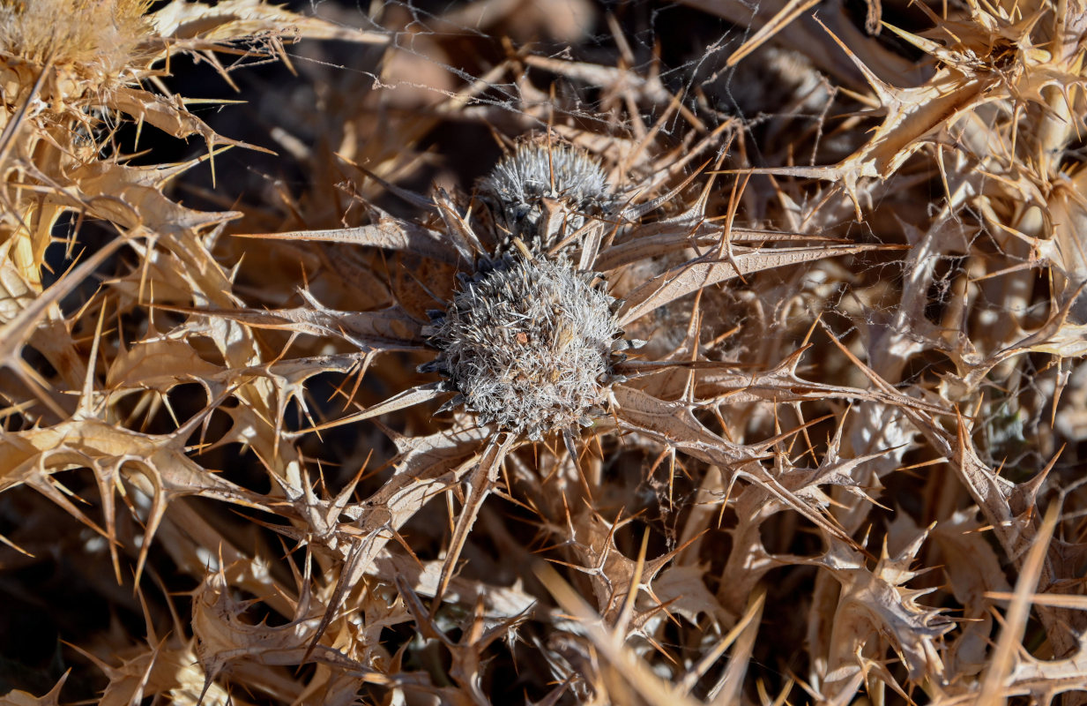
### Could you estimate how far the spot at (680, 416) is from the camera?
0.112m

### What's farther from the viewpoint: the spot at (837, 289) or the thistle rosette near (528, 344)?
the spot at (837, 289)

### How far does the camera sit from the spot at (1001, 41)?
0.112m

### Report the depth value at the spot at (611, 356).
0.117m

